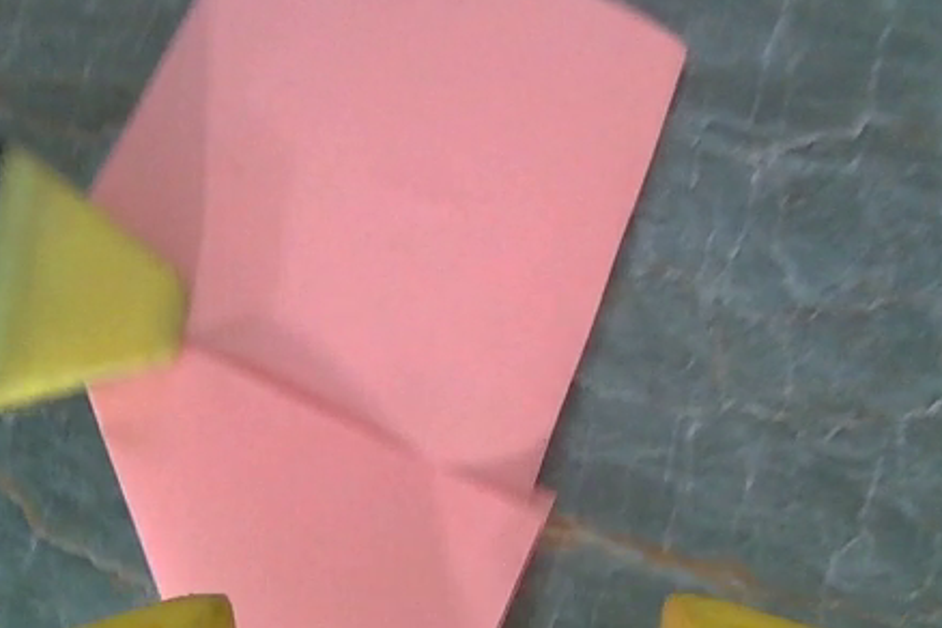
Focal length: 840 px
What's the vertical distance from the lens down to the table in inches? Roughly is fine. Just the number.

7

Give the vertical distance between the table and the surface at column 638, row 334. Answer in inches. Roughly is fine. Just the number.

0

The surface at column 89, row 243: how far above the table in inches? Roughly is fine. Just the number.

3

